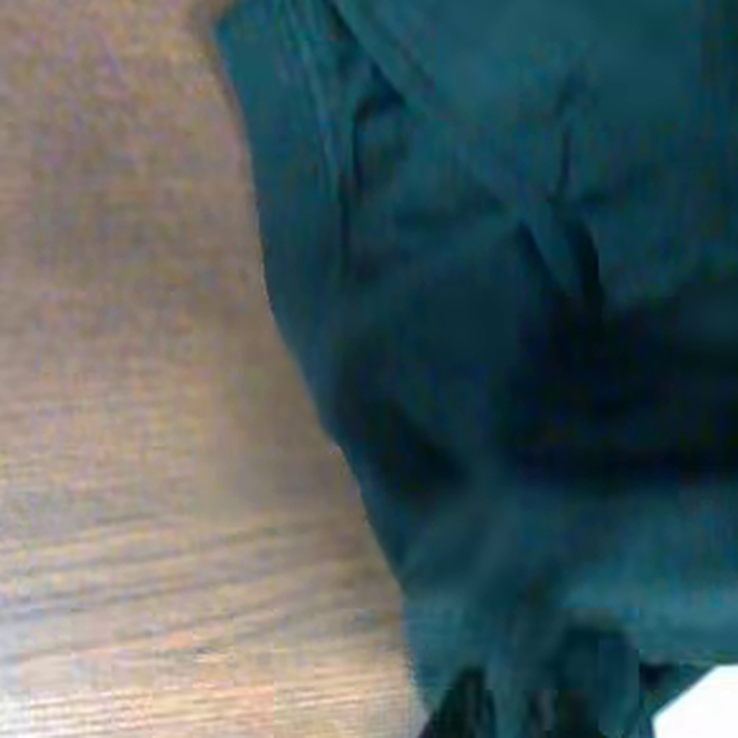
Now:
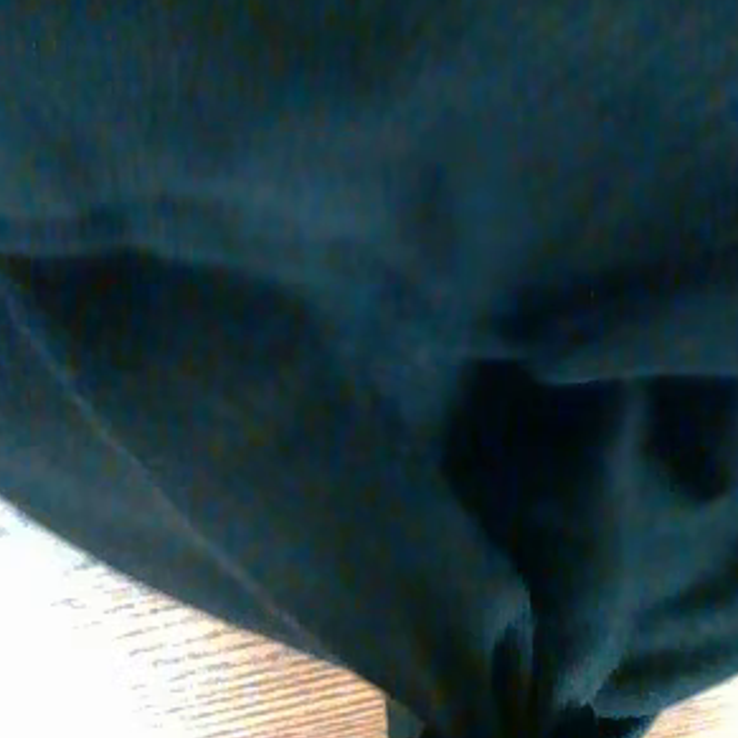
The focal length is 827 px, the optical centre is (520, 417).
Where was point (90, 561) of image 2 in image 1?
[359, 629]
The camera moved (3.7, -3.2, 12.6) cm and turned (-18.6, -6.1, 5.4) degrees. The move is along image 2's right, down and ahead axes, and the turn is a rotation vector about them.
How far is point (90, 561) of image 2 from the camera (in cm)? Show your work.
Match in image 1: (359, 629)
Lens distortion: small
Without the rotation = (359, 629) rotated by (18.6, 6.1, -5.4) degrees = (460, 365)
Parallax in x = 460 - 90 = 370 px
Pixels from centre = 460 - 520 = -60 px
Depth = (focal length · move right - pixels from centre · move ahead) / parallax = (827 · 3.7 - (-60) · 12.6) / 370 = (3059.9 - (-756)) / 370 = 3815.9 / 370 = 10.3 cm
